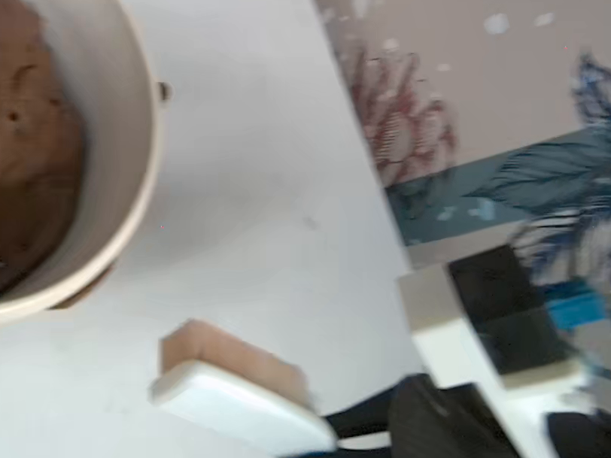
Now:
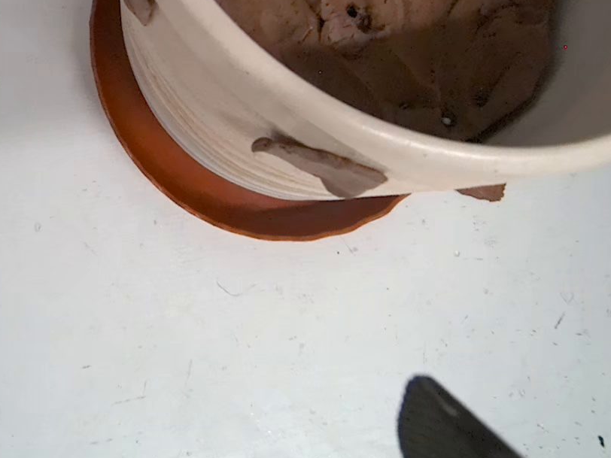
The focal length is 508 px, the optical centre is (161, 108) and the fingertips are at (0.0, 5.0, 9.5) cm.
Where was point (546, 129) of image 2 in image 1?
[48, 273]
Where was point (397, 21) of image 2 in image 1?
out of view
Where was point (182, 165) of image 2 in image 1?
out of view
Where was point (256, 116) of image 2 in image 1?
out of view
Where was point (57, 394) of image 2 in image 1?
out of view
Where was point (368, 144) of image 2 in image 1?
out of view
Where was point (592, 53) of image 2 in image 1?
[89, 214]
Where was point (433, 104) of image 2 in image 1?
out of view
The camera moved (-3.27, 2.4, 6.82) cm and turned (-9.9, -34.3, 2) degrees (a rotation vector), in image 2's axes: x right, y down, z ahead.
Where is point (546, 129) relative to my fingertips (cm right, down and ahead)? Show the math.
Same point in image 1: (48, 273)
Lens distortion: small
Without the rotation = (48, 273) rotated by (9.9, 34.3, -2) degrees = (367, 182)
Shift in x = 367 - 546 = -179 px
Pixels from centre = 367 - 161 = 206 px
Depth = (focal length · move right - pixels from centre · move ahead) / shift = (508 · (-3.27) - 206 · 6.82) / (-179) = (-1661.16 - 1404.92) / (-179) = -3066.08 / (-179) = 17.1 cm
Right of the camera = (x - centre x) · depth / focal length = (546 - 161) · 17.1 / 508 = 13.0 cm
Down from the camera = (y - centre y) · depth / focal length = (129 - 108) · 17.1 / 508 = 0.7 cm
Offset = (right, down, depth) - fingertips = (13.0, 0.7, 17.1) - (0.0, 5.0, 9.5) = (13.0, -4.3, 7.6) cm
Is that point where the fingertips would close? no
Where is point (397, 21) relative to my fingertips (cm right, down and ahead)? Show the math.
Same point in image 1: out of view, so can't triangulate
Depth by eye ≈ 20.1 cm
Right of the camera ≈ 9.4 cm
Down from the camera ≈ -3.2 cm
Offset = (right, down, depth) - fingertips = (9.4, -3.2, 20.1) - (0.0, 5.0, 9.5) = (9.4, -8.2, 10.6) cm
Is that point where the fingertips would close? no
